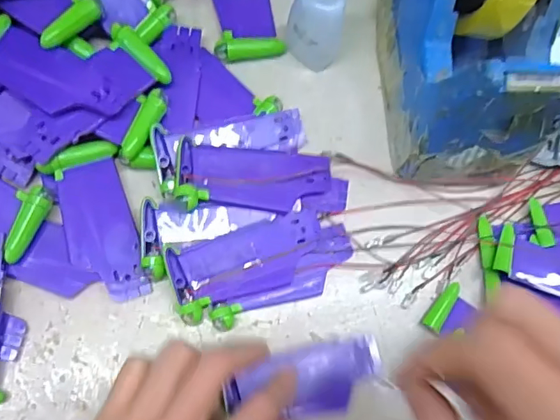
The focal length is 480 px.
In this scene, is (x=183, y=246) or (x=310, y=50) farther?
(x=310, y=50)

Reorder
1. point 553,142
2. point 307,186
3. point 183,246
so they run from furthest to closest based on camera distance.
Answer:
1. point 553,142
2. point 307,186
3. point 183,246

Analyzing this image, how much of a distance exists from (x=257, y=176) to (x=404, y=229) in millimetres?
96

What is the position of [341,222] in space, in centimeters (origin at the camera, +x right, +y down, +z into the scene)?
(3.6, 0.9, 29.2)

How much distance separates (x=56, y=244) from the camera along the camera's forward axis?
25.8 centimetres

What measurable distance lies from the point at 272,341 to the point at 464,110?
0.507ft

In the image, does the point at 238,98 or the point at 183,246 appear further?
the point at 238,98

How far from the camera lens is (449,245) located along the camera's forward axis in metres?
0.29

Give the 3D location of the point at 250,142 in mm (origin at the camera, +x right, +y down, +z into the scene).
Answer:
(-18, -38, 292)

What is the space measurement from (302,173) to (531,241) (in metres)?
0.14

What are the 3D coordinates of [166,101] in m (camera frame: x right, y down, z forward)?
(-0.067, -0.061, 0.288)

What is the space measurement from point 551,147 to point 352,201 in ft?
0.43

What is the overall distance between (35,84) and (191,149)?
0.294 feet

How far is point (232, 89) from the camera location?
0.30m

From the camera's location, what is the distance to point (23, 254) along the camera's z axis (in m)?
0.26

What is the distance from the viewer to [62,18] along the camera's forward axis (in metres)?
0.28

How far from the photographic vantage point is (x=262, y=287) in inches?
10.60

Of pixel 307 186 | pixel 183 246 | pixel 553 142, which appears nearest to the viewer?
pixel 183 246

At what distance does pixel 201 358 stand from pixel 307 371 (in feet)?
0.25

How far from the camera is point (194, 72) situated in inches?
11.90

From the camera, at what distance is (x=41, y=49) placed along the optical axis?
10.80 inches

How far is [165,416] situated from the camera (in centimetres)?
20.1

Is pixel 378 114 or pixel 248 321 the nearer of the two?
pixel 248 321
